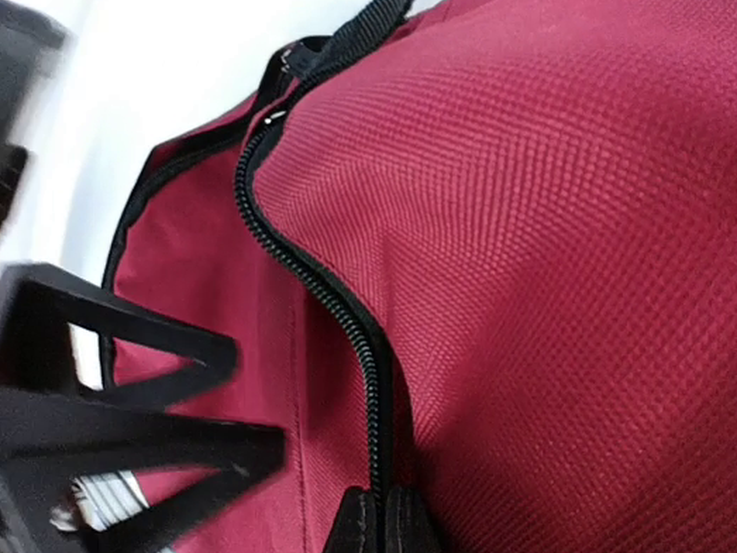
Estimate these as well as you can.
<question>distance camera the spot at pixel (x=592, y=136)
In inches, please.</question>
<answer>2.8 in</answer>
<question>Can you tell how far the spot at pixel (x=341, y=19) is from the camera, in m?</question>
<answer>0.246 m</answer>
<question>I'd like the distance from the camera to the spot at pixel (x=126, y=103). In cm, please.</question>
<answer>38.7 cm</answer>
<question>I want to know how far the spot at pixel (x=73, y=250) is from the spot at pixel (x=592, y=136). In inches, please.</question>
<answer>20.5 in</answer>
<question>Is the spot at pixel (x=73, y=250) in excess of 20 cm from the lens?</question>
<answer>yes</answer>
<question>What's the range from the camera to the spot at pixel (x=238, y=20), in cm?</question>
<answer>29.7 cm</answer>
